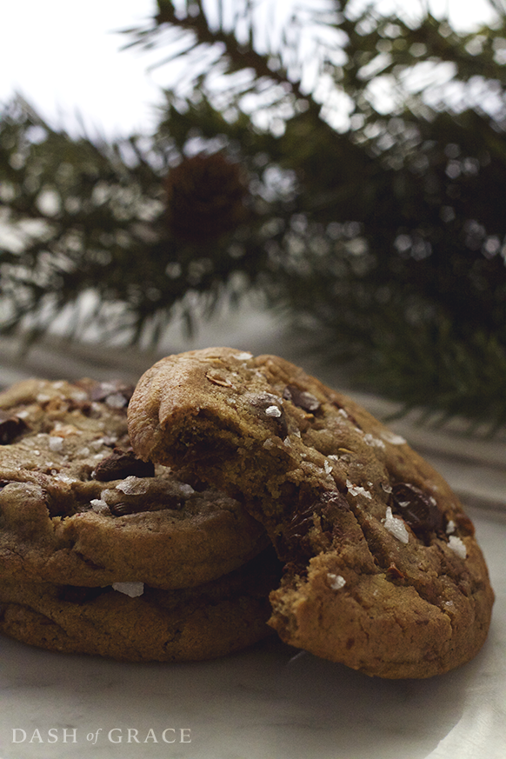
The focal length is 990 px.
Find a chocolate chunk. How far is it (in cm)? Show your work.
Position in the image: (123, 467)
Opposite edges: (95, 469), (154, 465)
Span in the image = √((154 - 95)² + (469 - 465)²) = 59 px
Physical span ≈ 1.2 cm
Distance = focal length · physical span / span in the image = 990 · 1.2 / 59 = 20.1 cm
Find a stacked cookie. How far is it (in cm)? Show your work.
Position in the image: (324, 509)
Opposite edges: (165, 358), (473, 655)
Span in the image = √((473 - 165)² + (655 - 358)²) = 428 px
Physical span ≈ 8.0 cm
Distance = focal length · physical span / span in the image = 990 · 8.0 / 428 = 18.5 cm
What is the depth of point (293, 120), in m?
0.263
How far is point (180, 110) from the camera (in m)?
0.269
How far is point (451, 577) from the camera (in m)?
0.196
